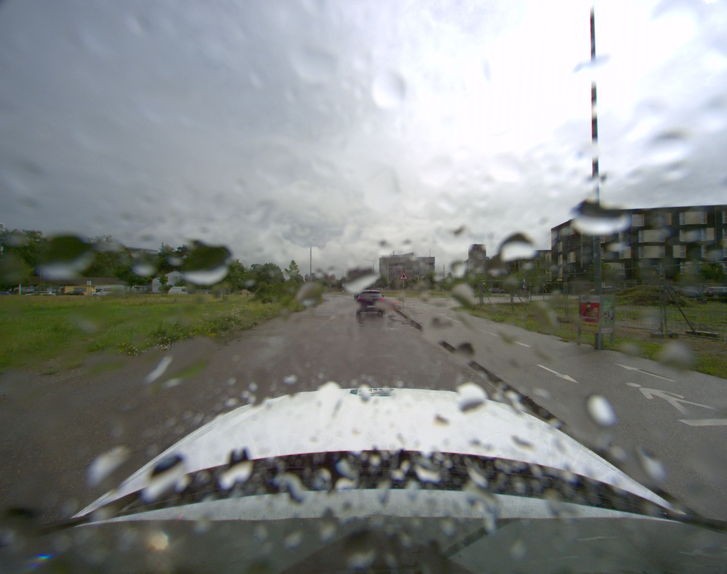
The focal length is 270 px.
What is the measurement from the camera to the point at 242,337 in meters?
11.4

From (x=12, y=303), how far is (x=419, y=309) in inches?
989

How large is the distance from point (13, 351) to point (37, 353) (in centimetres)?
36

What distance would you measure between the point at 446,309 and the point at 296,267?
80.3ft

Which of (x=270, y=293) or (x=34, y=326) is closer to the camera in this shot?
(x=34, y=326)

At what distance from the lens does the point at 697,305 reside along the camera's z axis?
20.4 m

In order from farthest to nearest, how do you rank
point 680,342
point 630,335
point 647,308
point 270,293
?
point 270,293 > point 647,308 > point 630,335 > point 680,342

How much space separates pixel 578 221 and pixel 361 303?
62.4m

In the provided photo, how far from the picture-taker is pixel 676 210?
50024 millimetres

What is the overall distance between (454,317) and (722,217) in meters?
70.1

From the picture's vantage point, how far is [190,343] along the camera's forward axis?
8.26 m

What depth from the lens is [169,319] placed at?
12516mm

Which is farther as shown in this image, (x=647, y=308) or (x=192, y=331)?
(x=647, y=308)

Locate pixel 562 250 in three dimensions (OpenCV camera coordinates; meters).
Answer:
(45.22, -7.94, 63.50)

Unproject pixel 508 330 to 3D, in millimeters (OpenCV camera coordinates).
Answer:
(4707, 1503, 9174)

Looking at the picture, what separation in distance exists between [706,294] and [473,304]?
2928cm

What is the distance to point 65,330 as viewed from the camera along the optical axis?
28.7 ft

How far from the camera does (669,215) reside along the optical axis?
50.2m

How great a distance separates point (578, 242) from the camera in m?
57.0

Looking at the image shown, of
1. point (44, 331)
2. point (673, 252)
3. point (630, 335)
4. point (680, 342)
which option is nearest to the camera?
point (680, 342)

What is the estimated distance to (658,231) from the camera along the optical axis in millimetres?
50414

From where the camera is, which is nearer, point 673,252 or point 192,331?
point 192,331

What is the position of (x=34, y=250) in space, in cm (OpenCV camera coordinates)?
(-9337, -966, 7599)
